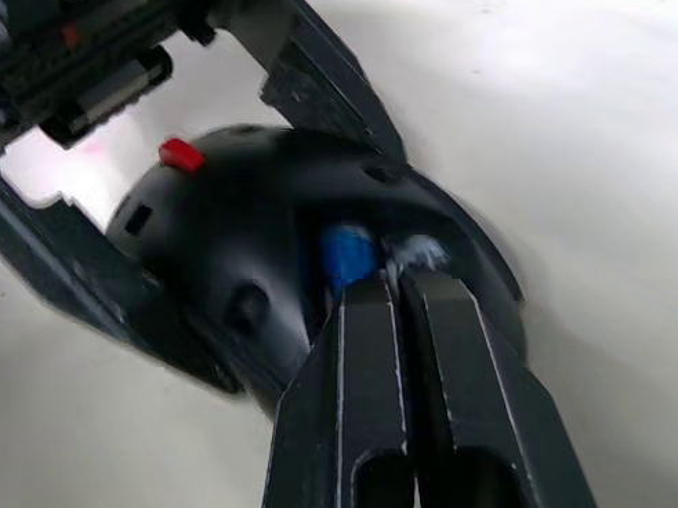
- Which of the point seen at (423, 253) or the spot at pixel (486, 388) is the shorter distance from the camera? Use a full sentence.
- Comparing the point seen at (423, 253) and the spot at pixel (486, 388), the smaller distance from the camera belongs to the spot at pixel (486, 388).
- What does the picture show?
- Dark gripper jaws reach into a recess in a rounded black object on a pale surface, while another robot gripper surrounds it from the upper left.
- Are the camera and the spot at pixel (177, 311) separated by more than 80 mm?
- Yes
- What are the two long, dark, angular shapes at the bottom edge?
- They are the jaws of the gripper carrying the camera.
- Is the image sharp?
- No, it's somewhat blurry.
